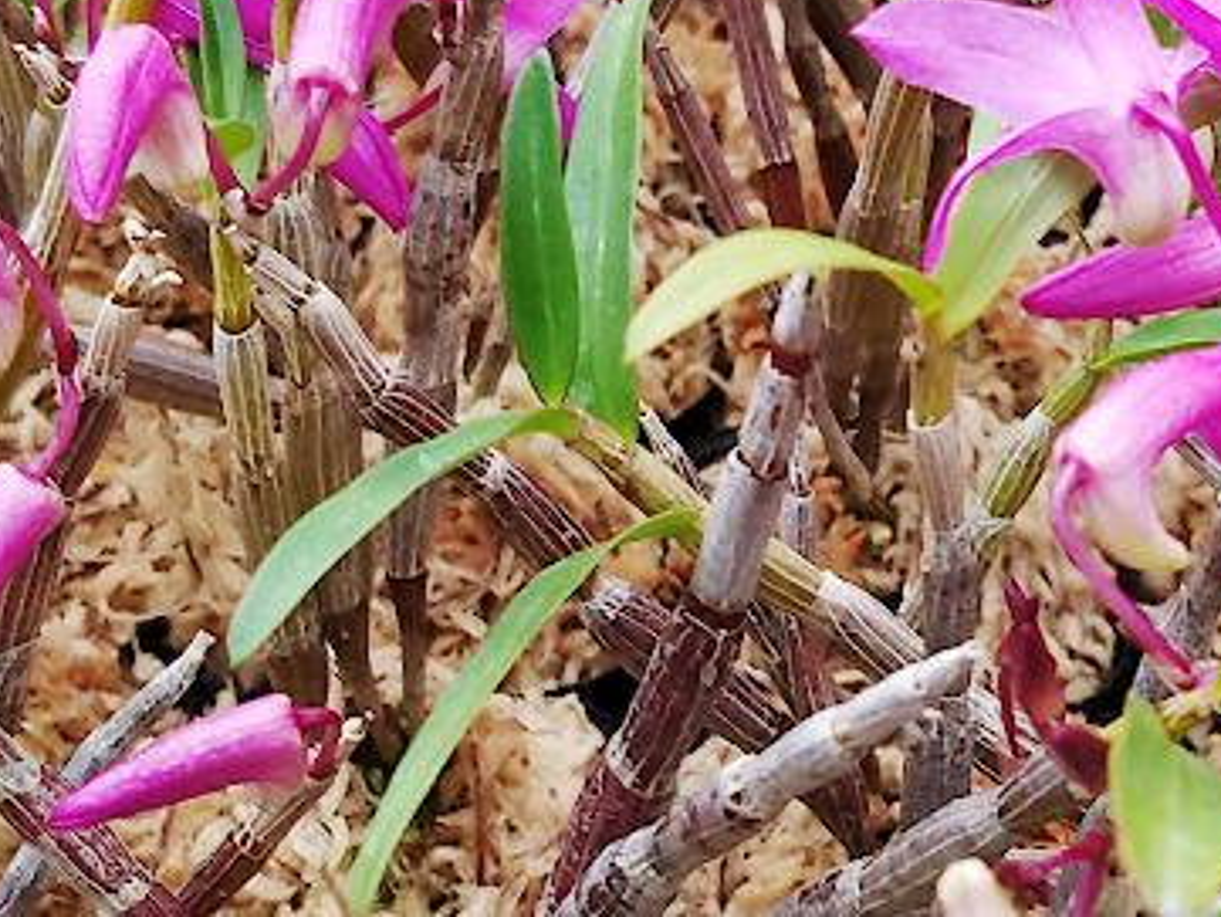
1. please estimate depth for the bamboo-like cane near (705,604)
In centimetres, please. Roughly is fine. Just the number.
42
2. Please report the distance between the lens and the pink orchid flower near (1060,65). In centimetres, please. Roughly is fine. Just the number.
38
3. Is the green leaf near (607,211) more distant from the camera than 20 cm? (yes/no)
yes
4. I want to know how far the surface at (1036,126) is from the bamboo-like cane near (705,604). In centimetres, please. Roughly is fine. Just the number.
8
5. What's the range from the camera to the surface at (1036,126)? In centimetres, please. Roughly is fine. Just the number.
38
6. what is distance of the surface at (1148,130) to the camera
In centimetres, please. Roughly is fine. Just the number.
38
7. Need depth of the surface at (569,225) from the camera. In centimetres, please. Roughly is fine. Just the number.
43
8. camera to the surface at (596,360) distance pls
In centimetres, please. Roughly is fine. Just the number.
42
